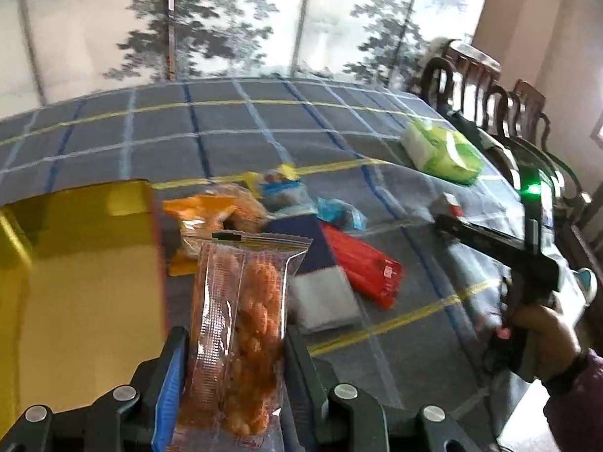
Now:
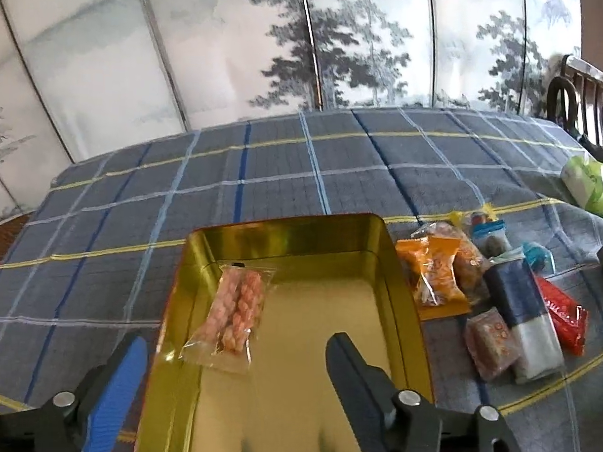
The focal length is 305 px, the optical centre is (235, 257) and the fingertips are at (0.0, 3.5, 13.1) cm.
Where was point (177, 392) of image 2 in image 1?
out of view
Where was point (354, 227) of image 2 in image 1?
[121, 192]
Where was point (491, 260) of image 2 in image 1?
[271, 215]
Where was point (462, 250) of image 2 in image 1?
[240, 207]
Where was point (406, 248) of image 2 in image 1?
[174, 208]
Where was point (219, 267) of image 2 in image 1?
[26, 237]
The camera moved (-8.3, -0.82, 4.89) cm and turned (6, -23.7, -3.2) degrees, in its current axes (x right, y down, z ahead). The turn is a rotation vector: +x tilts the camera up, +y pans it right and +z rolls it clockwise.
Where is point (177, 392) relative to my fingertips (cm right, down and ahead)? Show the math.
Same point in image 1: out of view, so can't triangulate
Depth ~ 21.4 cm
Right of the camera ~ -4.5 cm
Down from the camera ~ 10.3 cm
Offset = (right, down, depth) - fingertips = (-4.5, 10.3, 21.4) - (0.0, 3.5, 13.1) = (-4.5, 6.8, 8.3) cm
Between the fingers? no
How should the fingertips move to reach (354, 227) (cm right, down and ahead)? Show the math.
Same point in image 1: (121, 192)
Lens distortion: too large to triangulate
Depth ~ 25.5 cm
Right of the camera ~ 10.5 cm
Down from the camera ~ -2.7 cm
Offset = (right, down, depth) - fingertips = (10.5, -2.7, 25.5) - (0.0, 3.5, 13.1) = (10.5, -6.2, 12.4) cm
Between the fingers? no
